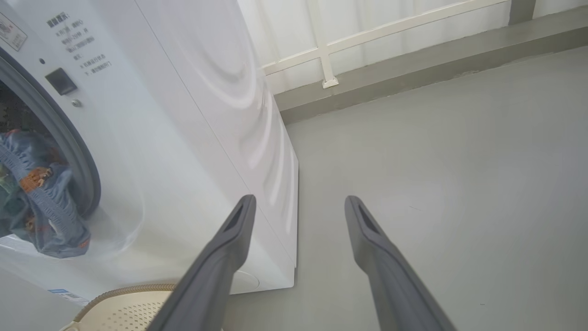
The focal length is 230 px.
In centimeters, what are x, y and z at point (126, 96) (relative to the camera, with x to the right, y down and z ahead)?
(-15.2, -8.0, 20.3)

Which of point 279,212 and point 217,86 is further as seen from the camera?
point 279,212

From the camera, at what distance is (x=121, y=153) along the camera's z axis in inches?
10.20

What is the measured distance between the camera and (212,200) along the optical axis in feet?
0.947

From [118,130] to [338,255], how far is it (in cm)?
44.4

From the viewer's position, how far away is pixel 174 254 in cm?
37.4

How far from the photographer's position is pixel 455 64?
883mm

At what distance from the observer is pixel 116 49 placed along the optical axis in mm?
179

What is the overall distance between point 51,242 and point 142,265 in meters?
0.132

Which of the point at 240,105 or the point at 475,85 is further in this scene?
the point at 475,85

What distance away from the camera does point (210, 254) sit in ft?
0.248

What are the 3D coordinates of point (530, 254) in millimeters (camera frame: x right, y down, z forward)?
(421, 127, 373)

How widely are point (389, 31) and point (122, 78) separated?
3.645ft

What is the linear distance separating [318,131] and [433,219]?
589 millimetres

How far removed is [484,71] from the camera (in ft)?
2.907

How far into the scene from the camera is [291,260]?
18.37 inches

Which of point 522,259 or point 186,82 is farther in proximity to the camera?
point 522,259

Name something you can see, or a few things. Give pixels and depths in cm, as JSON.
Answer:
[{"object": "washing machine", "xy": [183, 115], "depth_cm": 23.5}]
